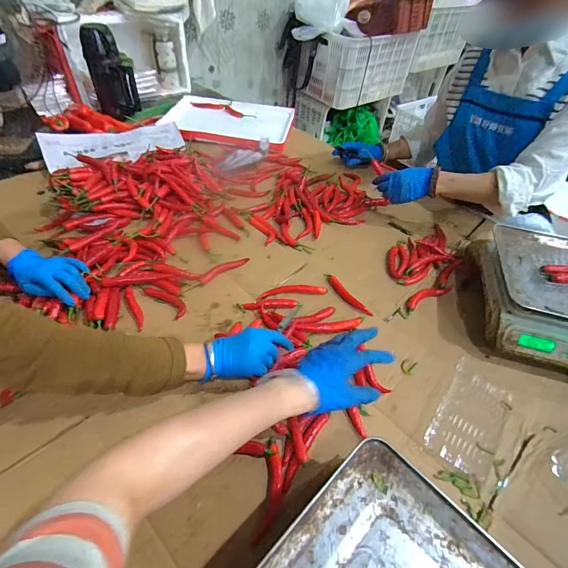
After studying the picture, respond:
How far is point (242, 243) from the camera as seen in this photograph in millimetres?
782

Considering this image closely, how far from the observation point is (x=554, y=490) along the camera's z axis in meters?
0.482

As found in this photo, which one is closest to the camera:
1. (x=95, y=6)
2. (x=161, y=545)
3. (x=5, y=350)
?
(x=5, y=350)

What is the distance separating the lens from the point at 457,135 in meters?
0.915

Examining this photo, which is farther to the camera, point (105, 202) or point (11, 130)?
point (11, 130)

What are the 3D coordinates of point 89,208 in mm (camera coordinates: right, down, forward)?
(-449, -175, 776)

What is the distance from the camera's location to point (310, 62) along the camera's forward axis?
1863 millimetres

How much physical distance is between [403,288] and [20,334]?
2.179 feet

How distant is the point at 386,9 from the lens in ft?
5.830

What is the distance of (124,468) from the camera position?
29.5 cm

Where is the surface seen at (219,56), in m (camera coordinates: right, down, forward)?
(-0.329, -1.159, 1.712)

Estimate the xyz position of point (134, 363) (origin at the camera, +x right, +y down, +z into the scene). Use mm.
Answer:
(-194, 103, 437)

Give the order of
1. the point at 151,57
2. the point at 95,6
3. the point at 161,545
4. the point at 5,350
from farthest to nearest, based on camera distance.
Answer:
1. the point at 151,57
2. the point at 95,6
3. the point at 161,545
4. the point at 5,350

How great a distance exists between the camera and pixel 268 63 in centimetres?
194.1

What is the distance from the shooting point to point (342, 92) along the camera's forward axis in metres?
1.840

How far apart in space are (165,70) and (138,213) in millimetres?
943

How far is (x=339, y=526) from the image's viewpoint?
0.361 meters

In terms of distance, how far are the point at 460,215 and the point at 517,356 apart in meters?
0.496

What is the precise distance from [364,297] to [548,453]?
1.268 ft

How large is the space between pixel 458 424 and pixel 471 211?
678 mm

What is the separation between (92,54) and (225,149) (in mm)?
561

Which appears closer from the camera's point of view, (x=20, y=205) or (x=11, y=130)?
(x=20, y=205)

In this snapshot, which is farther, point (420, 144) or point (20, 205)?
point (420, 144)
